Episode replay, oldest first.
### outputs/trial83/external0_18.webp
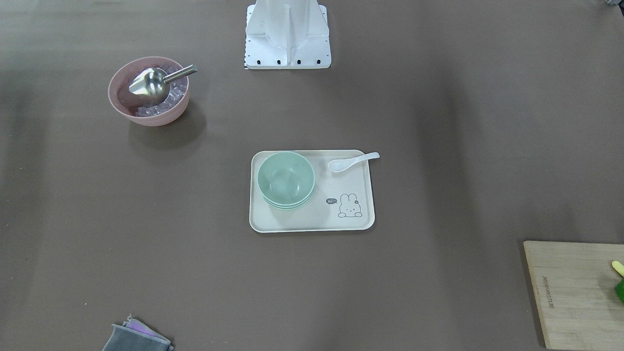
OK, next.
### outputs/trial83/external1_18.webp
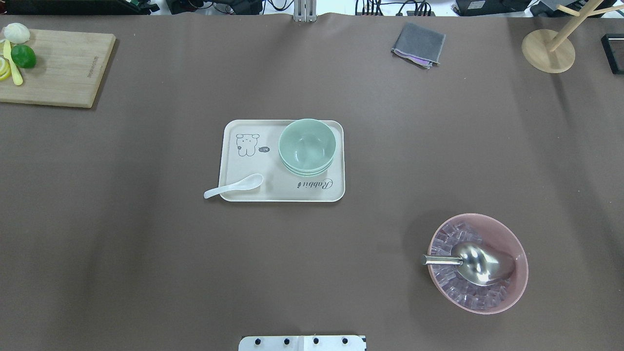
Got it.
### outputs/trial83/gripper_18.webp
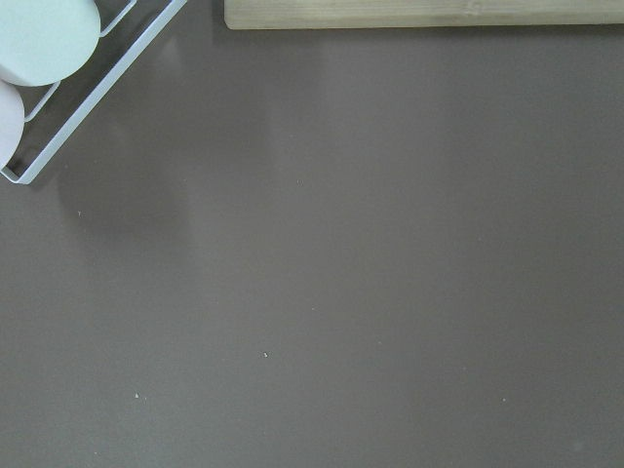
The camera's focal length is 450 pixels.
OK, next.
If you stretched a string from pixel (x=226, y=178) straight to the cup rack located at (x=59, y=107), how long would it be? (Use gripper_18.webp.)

14.1 cm

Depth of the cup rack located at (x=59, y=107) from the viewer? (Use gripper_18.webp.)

35.2 cm

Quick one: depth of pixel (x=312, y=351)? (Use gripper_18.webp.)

36.2 cm

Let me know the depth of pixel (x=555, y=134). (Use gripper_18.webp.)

35.5 cm

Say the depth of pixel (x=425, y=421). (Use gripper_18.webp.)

36.4 cm

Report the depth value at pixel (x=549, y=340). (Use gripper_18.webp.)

36.2 cm

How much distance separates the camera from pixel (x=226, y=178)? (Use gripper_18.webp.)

35.6 cm

